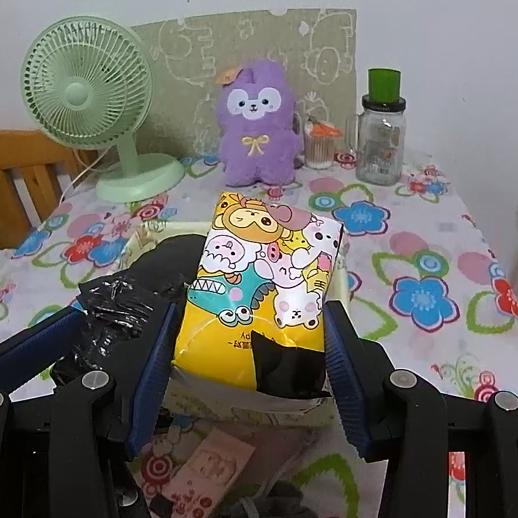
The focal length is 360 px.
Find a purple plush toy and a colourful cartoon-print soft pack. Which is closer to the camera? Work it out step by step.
Purple plush toy: pixel (259, 145), depth ≈ 57.6 cm
Colourful cartoon-print soft pack: pixel (268, 260), depth ≈ 12.1 cm
Compare the depths: 12.1 < 57.6
Closer: colourful cartoon-print soft pack
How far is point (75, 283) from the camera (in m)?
0.433
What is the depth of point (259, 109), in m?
0.580
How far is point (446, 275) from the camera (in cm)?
38.3
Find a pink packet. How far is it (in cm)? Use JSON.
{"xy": [187, 500], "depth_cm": 20.2}
